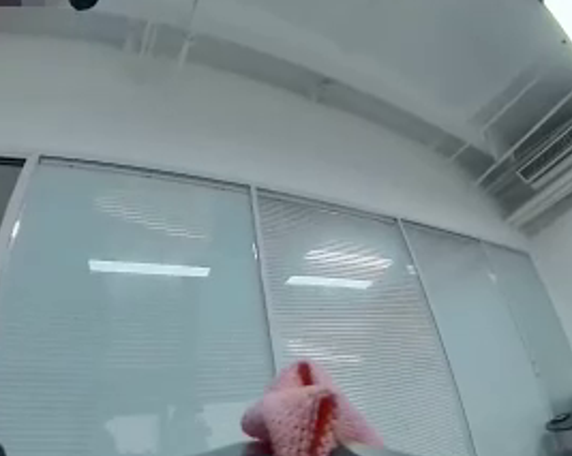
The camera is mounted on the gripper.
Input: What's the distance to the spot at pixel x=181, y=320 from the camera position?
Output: approx. 1.21m
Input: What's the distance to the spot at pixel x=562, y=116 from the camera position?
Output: approx. 2.88m
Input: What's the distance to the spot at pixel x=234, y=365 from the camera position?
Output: approx. 1.19m
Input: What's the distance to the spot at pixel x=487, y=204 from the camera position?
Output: approx. 3.45m
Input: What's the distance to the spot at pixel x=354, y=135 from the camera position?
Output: approx. 2.78m
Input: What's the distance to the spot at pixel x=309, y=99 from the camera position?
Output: approx. 2.80m
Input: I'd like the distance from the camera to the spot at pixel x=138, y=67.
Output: approx. 2.06m
